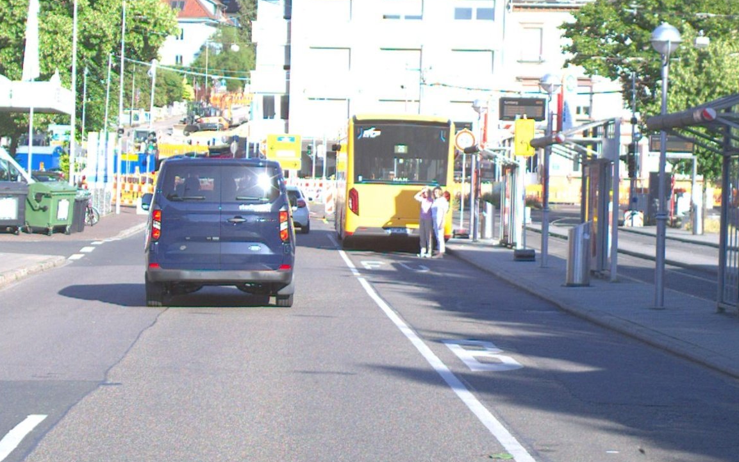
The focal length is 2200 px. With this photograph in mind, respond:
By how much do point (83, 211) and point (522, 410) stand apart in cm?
4622

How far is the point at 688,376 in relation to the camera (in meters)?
19.4

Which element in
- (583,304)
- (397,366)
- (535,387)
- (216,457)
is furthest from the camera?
(583,304)

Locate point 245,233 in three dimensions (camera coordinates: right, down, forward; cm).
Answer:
(-159, 3, 2804)

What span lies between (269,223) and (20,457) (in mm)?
15435

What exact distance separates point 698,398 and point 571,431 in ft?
10.0

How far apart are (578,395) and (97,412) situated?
398cm

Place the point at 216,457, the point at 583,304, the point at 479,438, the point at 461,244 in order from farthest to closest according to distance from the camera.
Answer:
the point at 461,244, the point at 583,304, the point at 479,438, the point at 216,457

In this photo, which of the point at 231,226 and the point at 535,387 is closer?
the point at 535,387

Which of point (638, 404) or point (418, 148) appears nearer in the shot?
point (638, 404)

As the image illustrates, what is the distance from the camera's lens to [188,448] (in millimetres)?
13241

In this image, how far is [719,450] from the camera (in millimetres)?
13736

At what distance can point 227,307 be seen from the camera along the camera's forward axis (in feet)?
94.9

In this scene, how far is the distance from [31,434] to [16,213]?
153ft

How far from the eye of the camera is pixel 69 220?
6084 cm

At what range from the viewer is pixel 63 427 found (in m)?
14.3

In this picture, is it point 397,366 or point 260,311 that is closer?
point 397,366

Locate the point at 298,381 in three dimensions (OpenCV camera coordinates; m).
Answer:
(-0.58, 1.21, 17.76)

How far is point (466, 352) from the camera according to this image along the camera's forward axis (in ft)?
69.8

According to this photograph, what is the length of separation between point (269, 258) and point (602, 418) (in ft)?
42.5

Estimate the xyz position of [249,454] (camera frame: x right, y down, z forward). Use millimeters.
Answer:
(-708, 1308, 12913)

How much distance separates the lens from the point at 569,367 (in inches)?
781

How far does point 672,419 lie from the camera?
15.6 m
